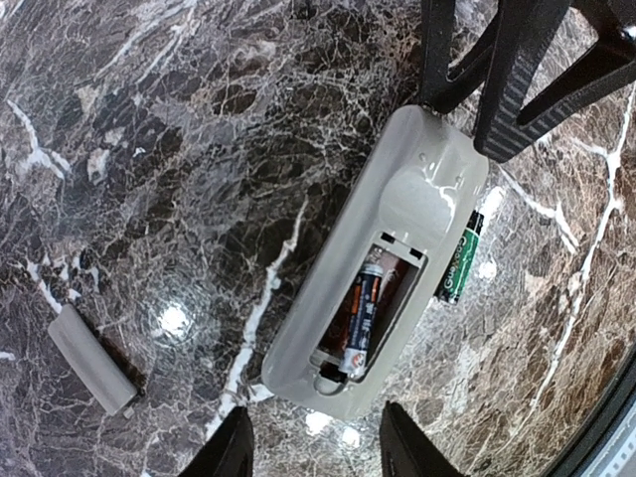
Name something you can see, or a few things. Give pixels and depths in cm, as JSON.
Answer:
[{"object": "grey cover", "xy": [91, 358], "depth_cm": 13.2}]

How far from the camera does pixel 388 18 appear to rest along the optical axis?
5.49 inches

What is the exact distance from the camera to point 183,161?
0.451 feet

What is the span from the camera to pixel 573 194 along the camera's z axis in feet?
0.49

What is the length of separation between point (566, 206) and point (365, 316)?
134 mm

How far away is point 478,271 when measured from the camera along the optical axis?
149 millimetres

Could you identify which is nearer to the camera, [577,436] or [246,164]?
[246,164]

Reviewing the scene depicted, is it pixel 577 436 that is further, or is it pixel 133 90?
pixel 577 436

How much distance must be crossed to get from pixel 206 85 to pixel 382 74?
3.12 inches

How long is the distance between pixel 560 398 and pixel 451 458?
8.1 centimetres

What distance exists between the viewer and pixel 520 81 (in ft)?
0.24

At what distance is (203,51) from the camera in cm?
13.5

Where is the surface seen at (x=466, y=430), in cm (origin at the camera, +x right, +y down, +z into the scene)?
(8.6, 10.5, 15.4)

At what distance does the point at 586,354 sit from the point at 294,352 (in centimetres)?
18.6

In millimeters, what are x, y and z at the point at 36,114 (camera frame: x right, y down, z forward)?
(-143, -65, 130)

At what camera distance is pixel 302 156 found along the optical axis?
0.14m

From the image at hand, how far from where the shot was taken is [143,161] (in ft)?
0.45
